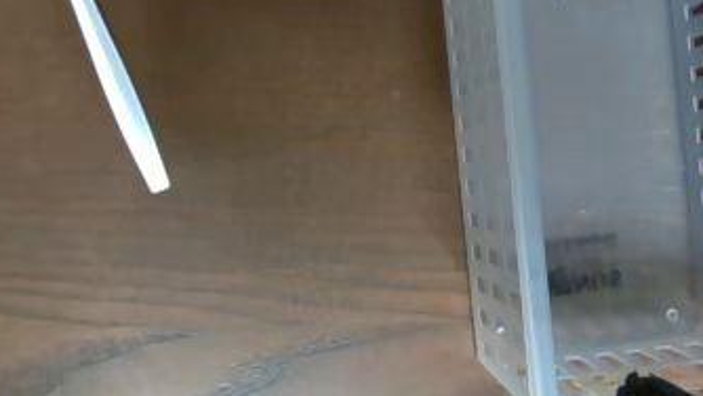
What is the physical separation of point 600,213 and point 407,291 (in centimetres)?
9.4

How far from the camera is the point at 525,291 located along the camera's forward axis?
215 millimetres

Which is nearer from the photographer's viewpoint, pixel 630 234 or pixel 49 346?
pixel 49 346

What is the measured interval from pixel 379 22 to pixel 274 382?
162 mm

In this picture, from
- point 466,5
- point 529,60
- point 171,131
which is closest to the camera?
point 466,5

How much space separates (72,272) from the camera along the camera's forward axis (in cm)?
27.7

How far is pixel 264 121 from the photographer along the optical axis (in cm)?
29.0

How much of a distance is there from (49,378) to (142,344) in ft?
0.13

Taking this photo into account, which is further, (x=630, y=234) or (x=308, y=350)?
(x=630, y=234)

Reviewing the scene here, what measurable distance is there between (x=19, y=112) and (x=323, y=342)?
0.16m

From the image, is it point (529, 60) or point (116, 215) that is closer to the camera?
point (116, 215)

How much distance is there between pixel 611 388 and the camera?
0.897ft

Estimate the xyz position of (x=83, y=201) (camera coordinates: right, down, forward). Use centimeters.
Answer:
(-11.2, 0.1, 27.7)

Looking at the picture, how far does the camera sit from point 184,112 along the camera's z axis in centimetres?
28.4

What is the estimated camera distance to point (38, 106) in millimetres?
273

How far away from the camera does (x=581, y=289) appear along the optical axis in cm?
31.6

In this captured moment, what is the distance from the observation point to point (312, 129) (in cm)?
29.4

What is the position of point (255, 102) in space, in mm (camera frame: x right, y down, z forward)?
(-41, -41, 289)

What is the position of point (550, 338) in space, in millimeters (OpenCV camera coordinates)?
(60, 43, 218)

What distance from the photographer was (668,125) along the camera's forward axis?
321mm

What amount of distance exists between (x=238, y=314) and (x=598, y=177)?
0.17 m

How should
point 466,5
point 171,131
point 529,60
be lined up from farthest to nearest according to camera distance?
point 529,60 > point 171,131 > point 466,5

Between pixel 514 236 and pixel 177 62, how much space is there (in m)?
0.15
